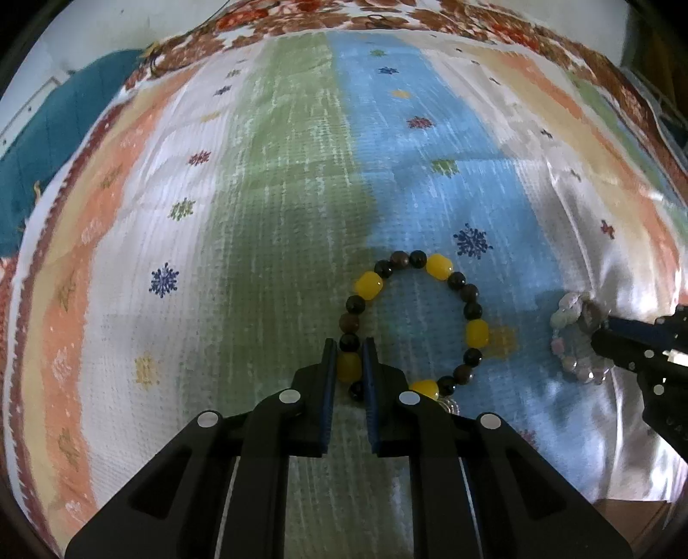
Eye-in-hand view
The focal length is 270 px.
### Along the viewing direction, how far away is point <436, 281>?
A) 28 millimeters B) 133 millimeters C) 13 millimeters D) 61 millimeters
B) 133 millimeters

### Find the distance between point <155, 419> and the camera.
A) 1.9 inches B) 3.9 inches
B) 3.9 inches

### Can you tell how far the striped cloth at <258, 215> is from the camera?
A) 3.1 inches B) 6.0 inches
B) 6.0 inches

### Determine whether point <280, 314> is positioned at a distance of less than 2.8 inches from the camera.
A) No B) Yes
A) No

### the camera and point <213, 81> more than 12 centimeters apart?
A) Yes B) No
A) Yes

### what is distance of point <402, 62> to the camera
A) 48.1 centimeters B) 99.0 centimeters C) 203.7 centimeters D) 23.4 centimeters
D) 23.4 centimeters

